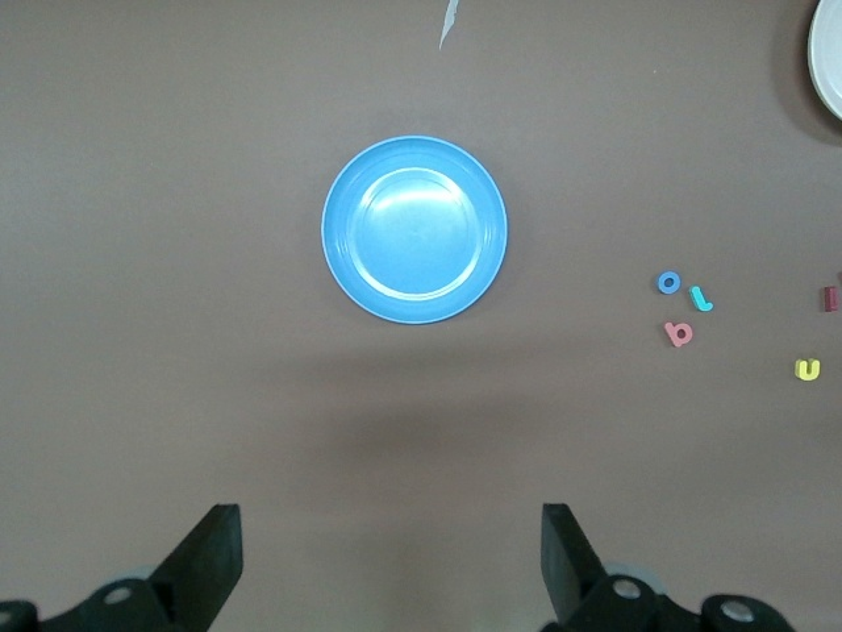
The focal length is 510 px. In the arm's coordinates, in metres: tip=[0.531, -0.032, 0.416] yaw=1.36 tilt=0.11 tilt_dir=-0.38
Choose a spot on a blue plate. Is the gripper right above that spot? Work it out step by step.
Blue plate: at (413, 220)
Going straight down, the gripper lands at: (422, 306)
Offset right in the image: about -0.008 m
Offset up in the image: about 0.093 m
Image right, in the arm's axes = (cos(yaw), sin(yaw)) = (cos(1.36), sin(1.36)) = (0.209, 0.978)
Image up, in the arm's axes = (-sin(yaw), cos(yaw)) = (-0.978, 0.209)
Move = offset right * image right + offset up * image up = -0.008 * (0.209, 0.978) + 0.093 * (-0.978, 0.209) = (-0.093, 0.012) m
Goal = tip + move = (0.531, -0.032) + (-0.093, 0.012) = (0.438, -0.020) m
Distance to move = sqrt((-0.093)^2 + 0.012^2) = 0.094 m
Lined up (within 0.02 m)? 0.094 >= 0.02, so no
